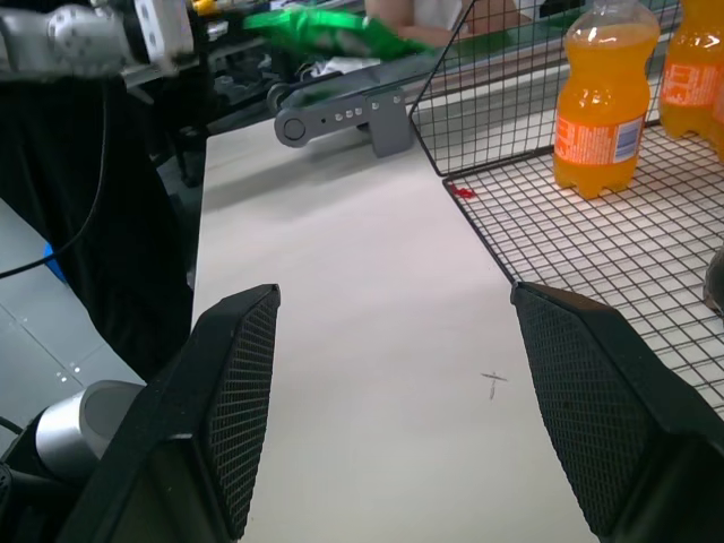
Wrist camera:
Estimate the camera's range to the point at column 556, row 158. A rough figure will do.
About 0.37 m from the camera.
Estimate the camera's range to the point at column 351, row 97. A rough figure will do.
About 0.45 m from the camera.
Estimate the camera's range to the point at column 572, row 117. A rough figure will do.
About 0.33 m from the camera.
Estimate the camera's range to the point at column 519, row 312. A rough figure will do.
About 0.10 m from the camera.
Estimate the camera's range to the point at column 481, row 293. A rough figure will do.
About 0.31 m from the camera.
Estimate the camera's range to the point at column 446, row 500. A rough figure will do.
About 0.21 m from the camera.
